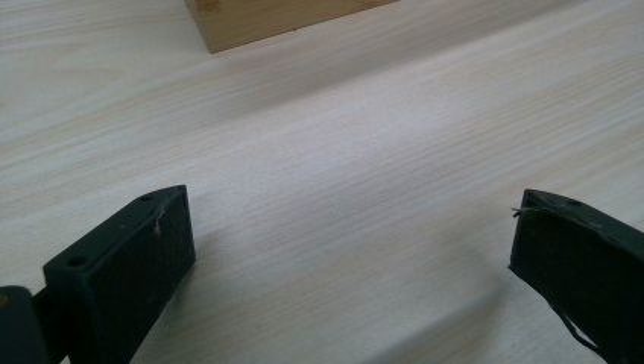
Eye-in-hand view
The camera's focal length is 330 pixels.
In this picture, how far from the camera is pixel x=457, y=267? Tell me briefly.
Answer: Looks like 9.9 centimeters.
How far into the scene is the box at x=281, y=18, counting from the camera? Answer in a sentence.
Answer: The depth is 13.3 centimeters.
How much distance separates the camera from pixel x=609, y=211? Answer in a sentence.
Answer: I'd estimate 11.1 centimeters.
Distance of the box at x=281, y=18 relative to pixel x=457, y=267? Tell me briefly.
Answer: Straight line: 11.4 centimeters.
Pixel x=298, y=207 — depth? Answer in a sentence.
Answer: The camera is 10.5 centimeters from pixel x=298, y=207.
